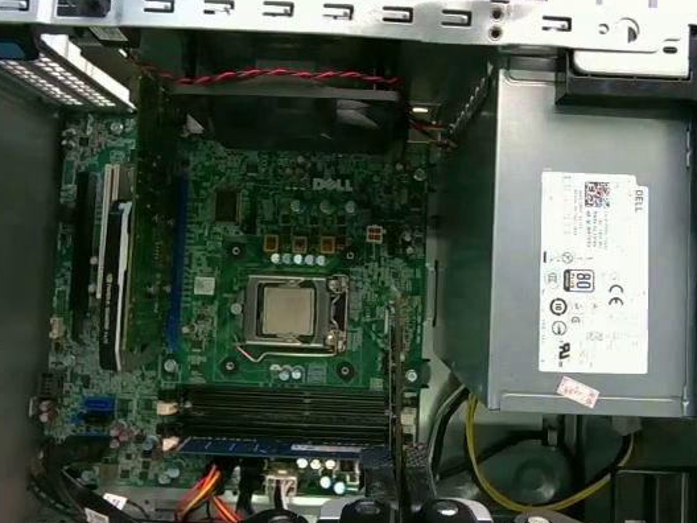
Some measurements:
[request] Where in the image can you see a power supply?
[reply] (574, 259)
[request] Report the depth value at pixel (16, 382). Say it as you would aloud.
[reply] thirteen inches
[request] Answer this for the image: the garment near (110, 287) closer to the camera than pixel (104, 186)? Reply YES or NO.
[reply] no garment visible
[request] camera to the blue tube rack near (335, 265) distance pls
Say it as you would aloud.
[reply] blue tube rack not visible
